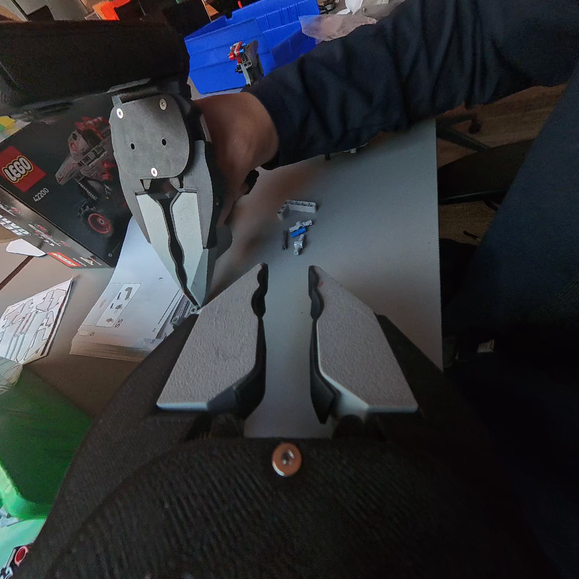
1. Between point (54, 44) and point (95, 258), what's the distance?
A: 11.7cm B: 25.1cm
B: 25.1cm
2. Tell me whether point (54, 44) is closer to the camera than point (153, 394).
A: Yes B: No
B: No
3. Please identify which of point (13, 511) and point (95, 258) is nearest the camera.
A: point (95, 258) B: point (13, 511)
B: point (13, 511)
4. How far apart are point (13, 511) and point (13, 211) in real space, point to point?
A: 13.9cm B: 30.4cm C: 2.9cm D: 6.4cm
B: 30.4cm
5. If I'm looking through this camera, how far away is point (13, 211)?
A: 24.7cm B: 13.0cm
A: 24.7cm
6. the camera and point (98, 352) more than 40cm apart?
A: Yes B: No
B: No
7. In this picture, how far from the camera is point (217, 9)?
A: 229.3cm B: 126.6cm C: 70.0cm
A: 229.3cm
